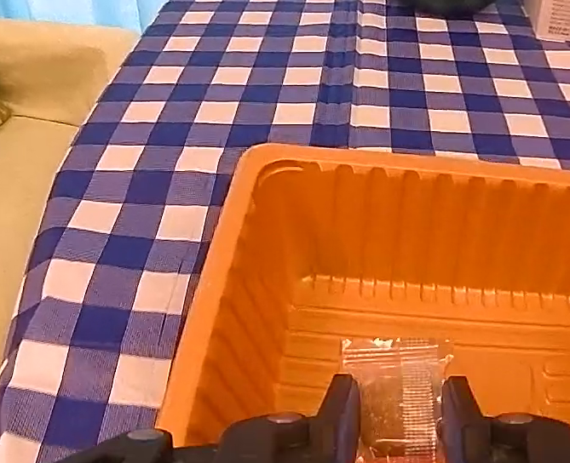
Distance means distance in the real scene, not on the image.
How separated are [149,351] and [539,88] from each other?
1.173 feet

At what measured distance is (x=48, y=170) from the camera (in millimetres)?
989

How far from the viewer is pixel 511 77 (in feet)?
1.581

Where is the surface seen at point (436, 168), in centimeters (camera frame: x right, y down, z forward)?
(7.3, -3.0, 30.0)

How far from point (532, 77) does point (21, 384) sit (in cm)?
43.3

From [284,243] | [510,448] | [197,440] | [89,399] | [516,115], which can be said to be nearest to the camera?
[510,448]

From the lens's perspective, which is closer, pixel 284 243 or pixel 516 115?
pixel 284 243

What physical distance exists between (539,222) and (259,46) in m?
0.312

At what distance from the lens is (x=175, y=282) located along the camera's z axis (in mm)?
340

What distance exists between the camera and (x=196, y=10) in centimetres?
59.2

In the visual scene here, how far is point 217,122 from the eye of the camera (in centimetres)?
44.3

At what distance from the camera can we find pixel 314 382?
29.3 centimetres

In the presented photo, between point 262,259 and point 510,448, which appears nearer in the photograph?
point 510,448

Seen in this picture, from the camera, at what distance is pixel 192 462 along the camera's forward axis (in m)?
0.095

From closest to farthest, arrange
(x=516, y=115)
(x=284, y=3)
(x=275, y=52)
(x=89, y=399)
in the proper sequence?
(x=89, y=399)
(x=516, y=115)
(x=275, y=52)
(x=284, y=3)

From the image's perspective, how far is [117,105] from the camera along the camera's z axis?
46.8cm

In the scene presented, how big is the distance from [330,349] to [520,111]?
25.3 centimetres

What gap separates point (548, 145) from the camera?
16.09 inches

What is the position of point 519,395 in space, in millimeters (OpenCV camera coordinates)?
(109, 78, 279)

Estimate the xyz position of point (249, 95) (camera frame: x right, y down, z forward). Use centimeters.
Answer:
(-2.8, -10.1, 46.8)

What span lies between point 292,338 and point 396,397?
0.555 ft

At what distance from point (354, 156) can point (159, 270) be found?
125mm

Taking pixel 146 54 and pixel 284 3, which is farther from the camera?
pixel 284 3
